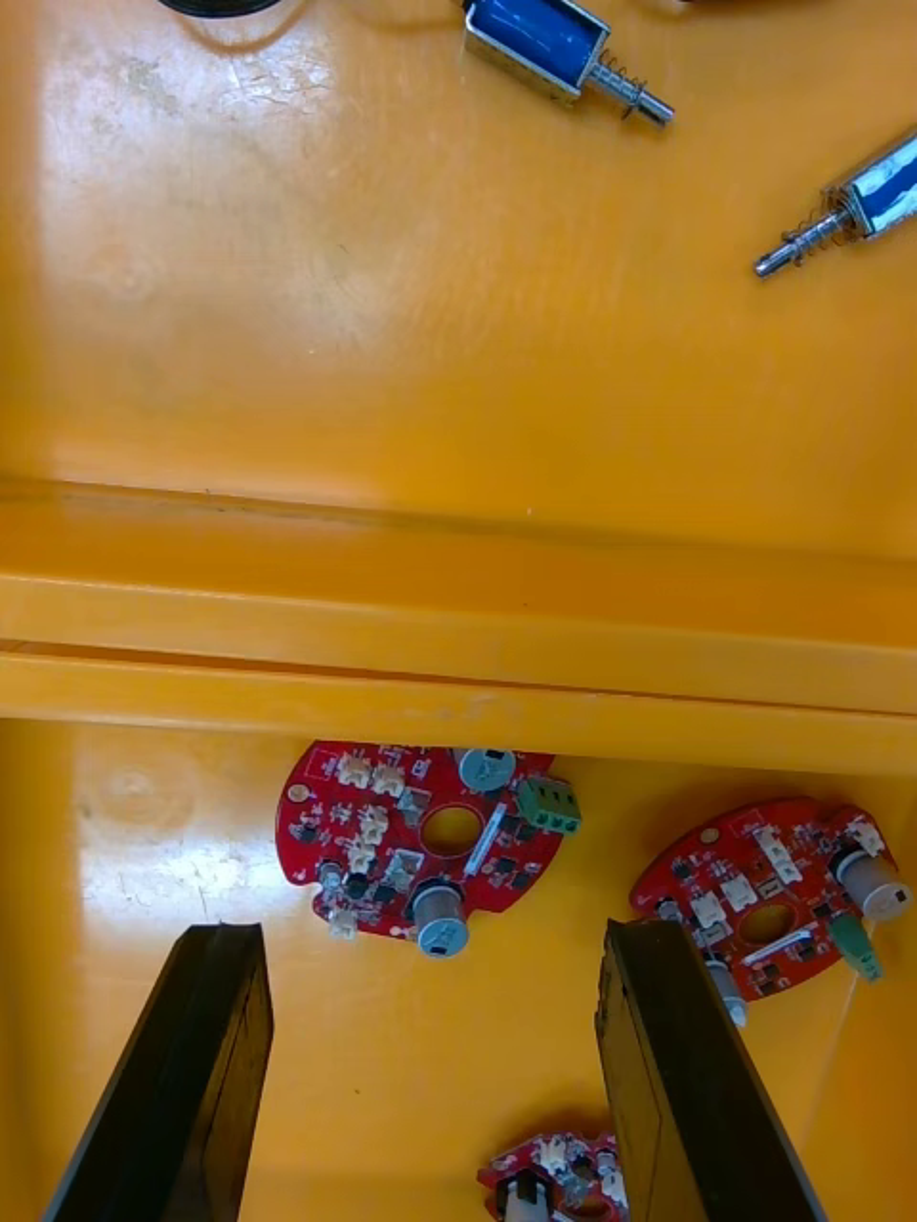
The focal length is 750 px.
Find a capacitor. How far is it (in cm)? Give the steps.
Location: (440, 923)
Opposite edges: (433, 881), (446, 958)
Size in pixels = √((446 - 433)² + (958 - 881)²) = 78 px
Real size ≈ 2.3 cm
Depth = focal length · real size / size in pixels = 750 · 2.3 / 78 = 22.1 cm
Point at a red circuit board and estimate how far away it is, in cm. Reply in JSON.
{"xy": [726, 863], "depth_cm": 23.3}
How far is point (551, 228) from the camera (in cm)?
18.9
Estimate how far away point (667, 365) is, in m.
0.200
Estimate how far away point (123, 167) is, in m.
0.184
